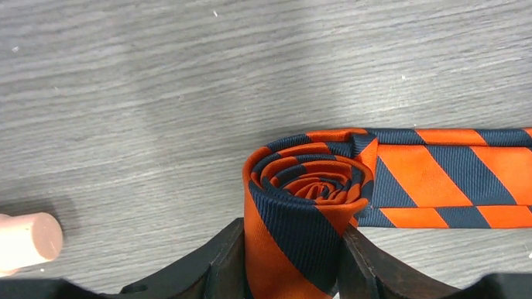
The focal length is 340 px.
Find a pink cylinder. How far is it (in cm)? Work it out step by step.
Position in the image: (15, 244)
Edge pixels: (14, 217), (16, 271)
Apparent span = √((16 − 14)² + (271 − 217)²) = 54 px
Actual span ≈ 2.6 cm
Distance from the camera = focal length × actual span ÷ apparent span = 340 × 2.6 ÷ 54 = 16.4 cm
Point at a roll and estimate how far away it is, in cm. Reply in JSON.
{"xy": [309, 182], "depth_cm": 15.1}
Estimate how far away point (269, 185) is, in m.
0.13
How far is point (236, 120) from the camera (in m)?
0.17
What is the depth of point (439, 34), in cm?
16.6
